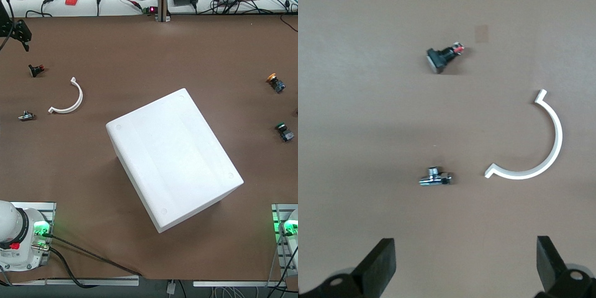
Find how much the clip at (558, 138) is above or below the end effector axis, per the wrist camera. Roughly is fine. up: 62 mm
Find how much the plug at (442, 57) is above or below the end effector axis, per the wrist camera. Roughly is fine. up: 200 mm
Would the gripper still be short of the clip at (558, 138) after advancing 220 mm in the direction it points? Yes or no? yes
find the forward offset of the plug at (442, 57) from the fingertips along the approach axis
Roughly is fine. 260 mm
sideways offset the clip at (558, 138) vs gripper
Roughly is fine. right: 150 mm
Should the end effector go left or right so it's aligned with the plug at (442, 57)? left
